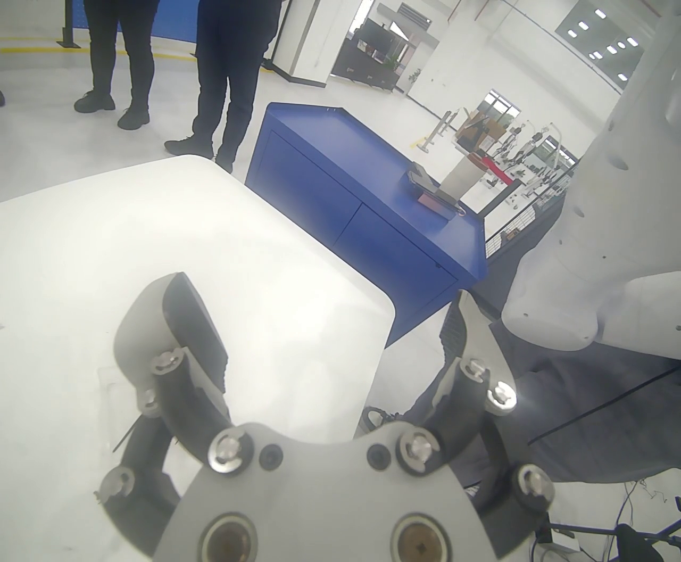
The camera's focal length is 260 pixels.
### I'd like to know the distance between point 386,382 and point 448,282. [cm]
My estimate is 98.0 cm.

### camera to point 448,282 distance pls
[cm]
Approximately 58.5 cm.

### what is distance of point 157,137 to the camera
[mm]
1676 mm.

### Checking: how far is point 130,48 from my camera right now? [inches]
Maybe 52.7 in.

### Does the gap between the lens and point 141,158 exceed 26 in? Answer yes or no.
Yes.

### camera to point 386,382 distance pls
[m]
About 1.391 m from the camera.

